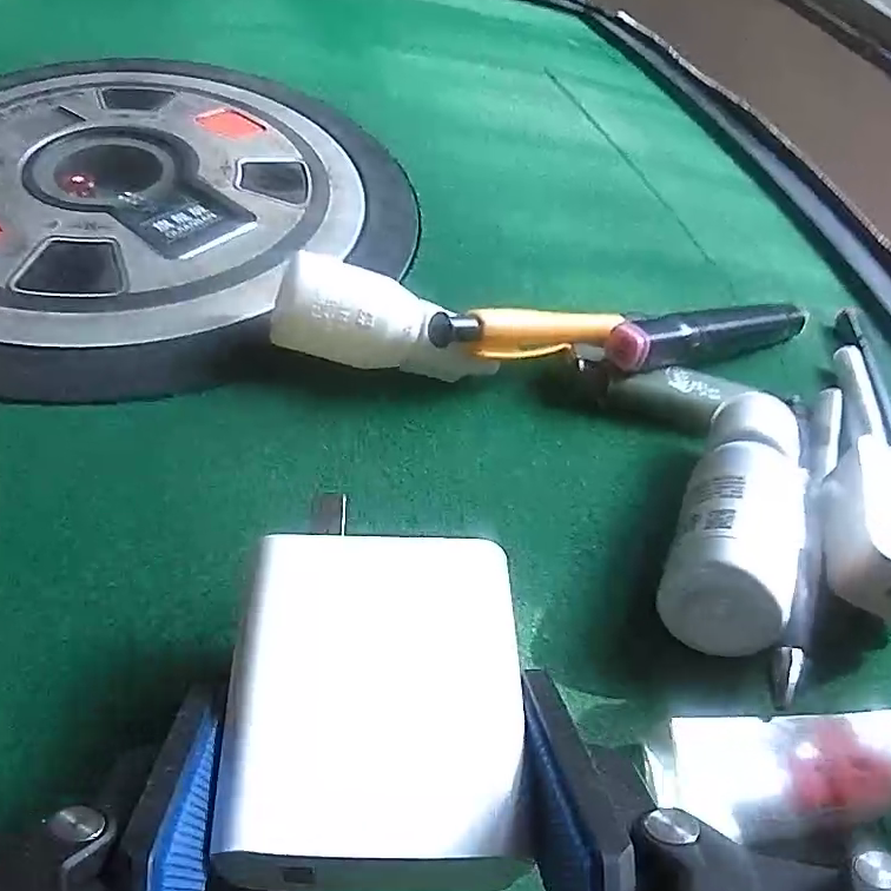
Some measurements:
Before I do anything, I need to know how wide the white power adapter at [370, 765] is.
~4.3 centimetres
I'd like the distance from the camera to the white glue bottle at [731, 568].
~15.3 centimetres
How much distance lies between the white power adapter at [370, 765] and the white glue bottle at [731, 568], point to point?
~10.4 centimetres
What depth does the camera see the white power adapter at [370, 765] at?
~9.4 centimetres
